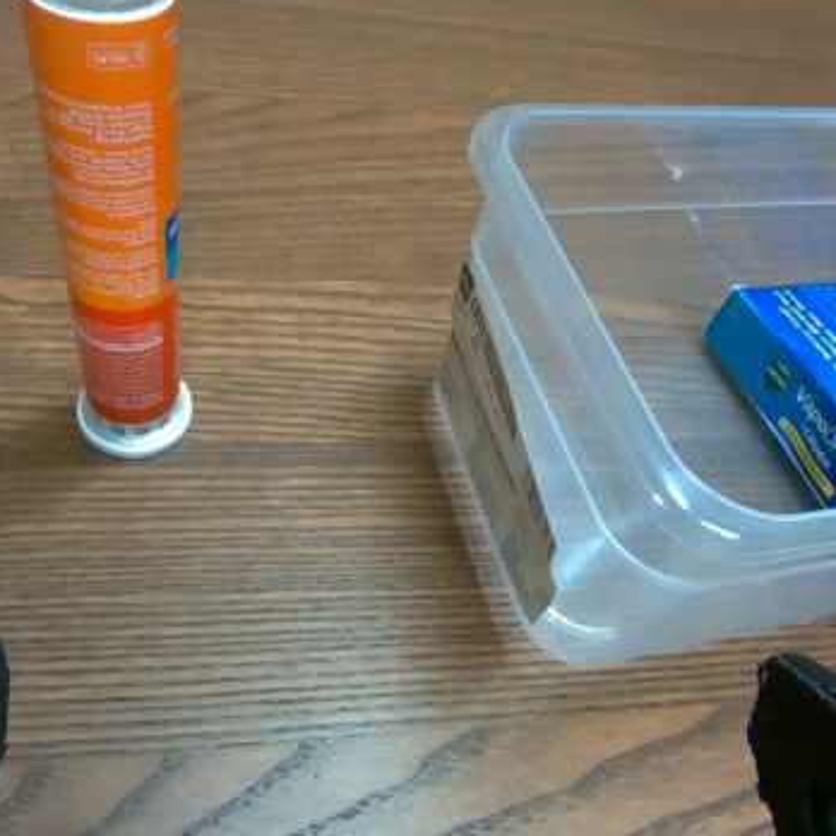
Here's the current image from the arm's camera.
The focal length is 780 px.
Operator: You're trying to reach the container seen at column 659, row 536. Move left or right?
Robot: right
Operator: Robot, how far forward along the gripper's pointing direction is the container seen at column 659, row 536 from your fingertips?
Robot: 2.4 in
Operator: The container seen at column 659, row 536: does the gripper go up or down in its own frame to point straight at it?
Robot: down
